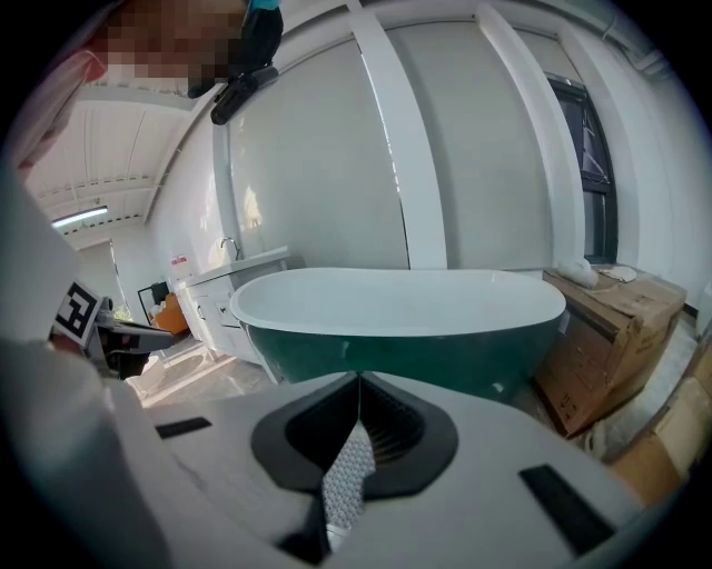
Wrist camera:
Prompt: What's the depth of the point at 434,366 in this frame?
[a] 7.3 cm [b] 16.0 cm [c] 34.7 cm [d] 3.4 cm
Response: c

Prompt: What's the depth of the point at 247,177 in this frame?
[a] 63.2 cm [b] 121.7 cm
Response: b

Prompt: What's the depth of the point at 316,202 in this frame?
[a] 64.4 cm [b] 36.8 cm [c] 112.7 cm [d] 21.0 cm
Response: c

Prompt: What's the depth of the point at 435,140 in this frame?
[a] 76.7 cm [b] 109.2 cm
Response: a

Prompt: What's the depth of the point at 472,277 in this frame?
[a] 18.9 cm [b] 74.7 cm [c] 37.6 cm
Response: b

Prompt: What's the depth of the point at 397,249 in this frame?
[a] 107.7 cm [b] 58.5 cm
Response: a

